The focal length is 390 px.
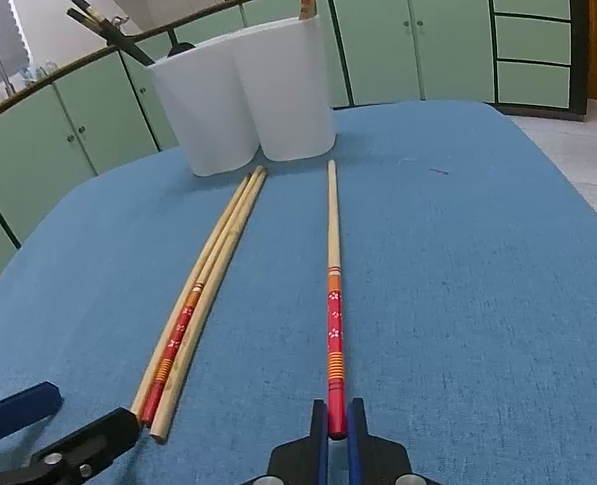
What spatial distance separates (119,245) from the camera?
301 millimetres

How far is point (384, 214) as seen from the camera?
0.234 meters

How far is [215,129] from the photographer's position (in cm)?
32.6

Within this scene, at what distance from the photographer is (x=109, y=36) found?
268 millimetres

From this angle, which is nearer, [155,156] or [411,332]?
[411,332]

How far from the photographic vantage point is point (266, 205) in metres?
0.280

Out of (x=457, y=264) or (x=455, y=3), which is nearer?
(x=457, y=264)

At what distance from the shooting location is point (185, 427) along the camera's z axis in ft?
0.480

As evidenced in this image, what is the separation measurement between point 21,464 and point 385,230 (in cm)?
25.1

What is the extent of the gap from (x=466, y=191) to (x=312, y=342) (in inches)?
5.81

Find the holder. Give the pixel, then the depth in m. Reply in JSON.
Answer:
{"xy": [252, 92], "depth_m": 0.301}

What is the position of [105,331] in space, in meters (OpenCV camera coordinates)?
(-0.122, 0.050, 0.215)

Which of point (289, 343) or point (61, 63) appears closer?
point (289, 343)

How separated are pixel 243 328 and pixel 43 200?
151.5 cm

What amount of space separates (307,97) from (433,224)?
6.10 inches

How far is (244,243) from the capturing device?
0.246m

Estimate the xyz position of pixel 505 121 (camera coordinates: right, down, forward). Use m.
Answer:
(0.197, -0.128, 0.328)

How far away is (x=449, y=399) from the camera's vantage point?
0.127m
